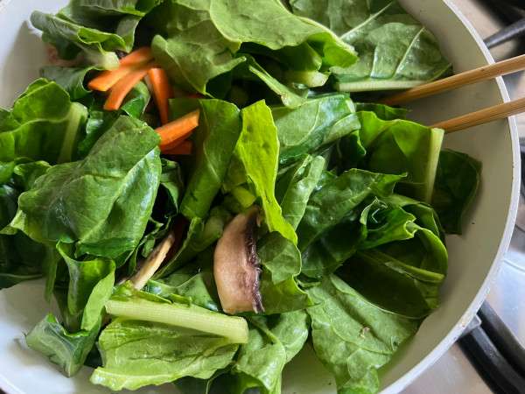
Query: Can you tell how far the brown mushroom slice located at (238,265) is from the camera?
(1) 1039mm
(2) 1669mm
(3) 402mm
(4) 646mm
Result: (3)
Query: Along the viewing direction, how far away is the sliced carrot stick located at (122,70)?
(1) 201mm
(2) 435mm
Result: (2)
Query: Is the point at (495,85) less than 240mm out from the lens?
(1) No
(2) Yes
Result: (1)
